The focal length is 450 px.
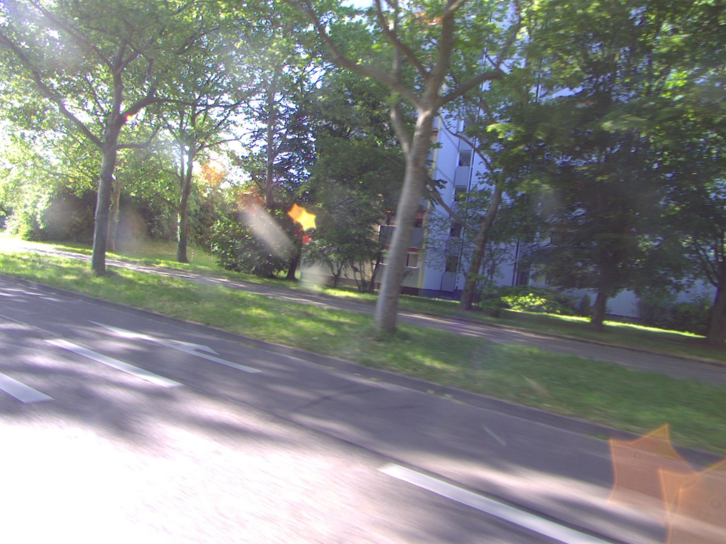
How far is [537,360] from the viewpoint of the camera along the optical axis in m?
9.07

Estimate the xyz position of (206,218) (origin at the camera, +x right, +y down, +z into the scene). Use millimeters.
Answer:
(-17878, -5882, 51462)

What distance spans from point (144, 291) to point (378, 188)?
9905mm

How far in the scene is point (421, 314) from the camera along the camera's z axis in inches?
644

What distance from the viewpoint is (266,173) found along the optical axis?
25126mm

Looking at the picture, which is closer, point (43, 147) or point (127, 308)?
point (127, 308)

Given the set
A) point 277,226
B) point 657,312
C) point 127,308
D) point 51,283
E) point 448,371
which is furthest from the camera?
point 657,312

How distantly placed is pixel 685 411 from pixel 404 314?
9805mm

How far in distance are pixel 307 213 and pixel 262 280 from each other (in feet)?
13.1

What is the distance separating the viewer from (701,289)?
89.1 feet

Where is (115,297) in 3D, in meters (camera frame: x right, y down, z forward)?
(-6.94, 0.69, 12.56)

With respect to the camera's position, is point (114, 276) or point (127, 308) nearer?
point (127, 308)

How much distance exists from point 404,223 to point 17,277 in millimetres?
13669

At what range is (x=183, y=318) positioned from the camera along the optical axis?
10.4 meters

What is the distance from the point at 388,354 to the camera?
8.19 metres

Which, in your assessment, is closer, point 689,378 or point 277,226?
point 689,378

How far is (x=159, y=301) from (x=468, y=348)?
8591 mm

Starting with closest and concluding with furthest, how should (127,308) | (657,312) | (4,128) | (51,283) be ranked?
1. (127,308)
2. (51,283)
3. (657,312)
4. (4,128)

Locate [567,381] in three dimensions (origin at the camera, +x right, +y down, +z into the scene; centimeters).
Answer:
(352, 182, 765)

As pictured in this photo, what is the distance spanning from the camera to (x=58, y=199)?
40361 millimetres

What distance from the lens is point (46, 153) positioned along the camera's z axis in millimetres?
31962

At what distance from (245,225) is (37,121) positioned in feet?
46.3

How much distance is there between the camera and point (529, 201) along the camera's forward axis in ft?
42.6
